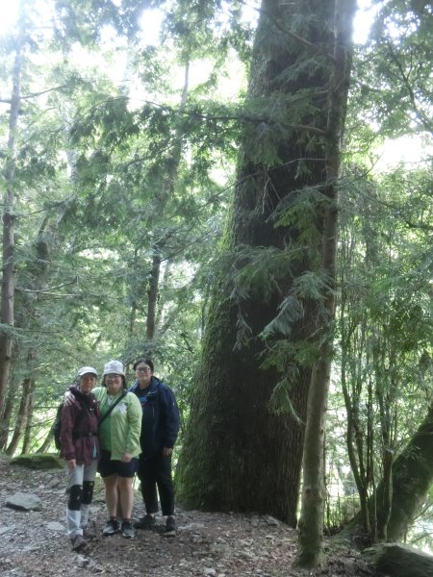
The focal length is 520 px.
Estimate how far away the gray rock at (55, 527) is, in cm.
560.5
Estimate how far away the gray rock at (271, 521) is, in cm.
597.7
